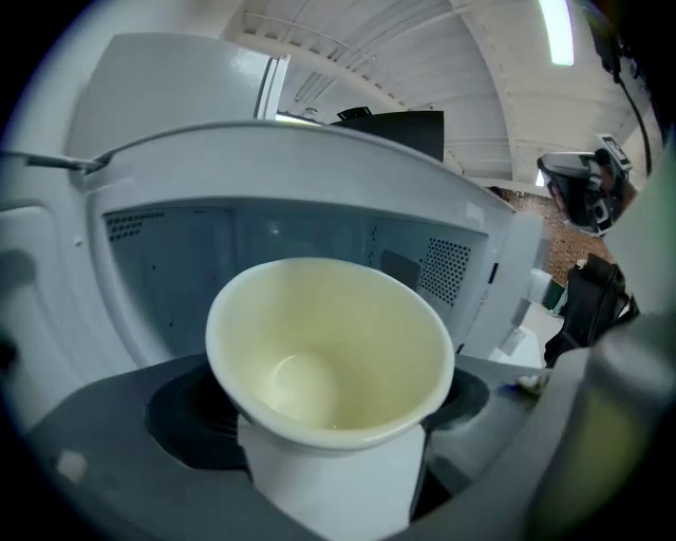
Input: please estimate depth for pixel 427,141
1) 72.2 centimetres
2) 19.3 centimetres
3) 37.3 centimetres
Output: 1)
